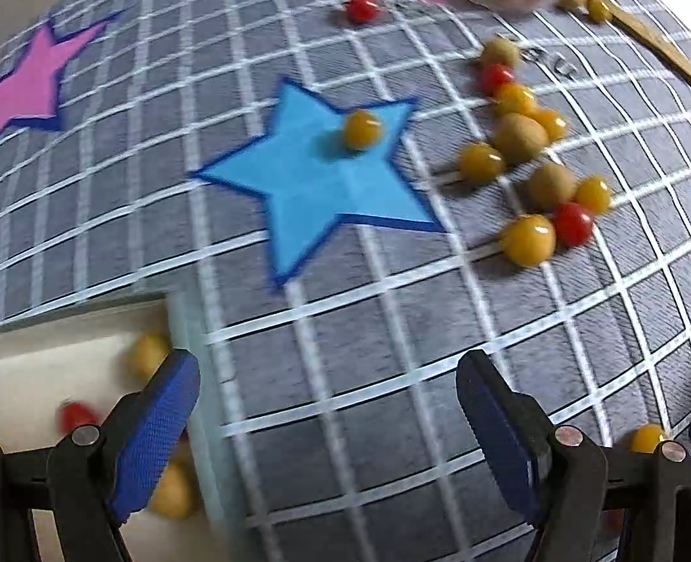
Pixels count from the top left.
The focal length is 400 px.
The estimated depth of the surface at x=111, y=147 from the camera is 21.5 cm.
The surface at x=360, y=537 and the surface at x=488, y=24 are 31.7 cm apart.
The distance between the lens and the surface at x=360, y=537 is 14.2 cm.
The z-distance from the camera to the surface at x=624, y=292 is 16.6 cm.
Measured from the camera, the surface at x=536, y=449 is 7.0 cm away.
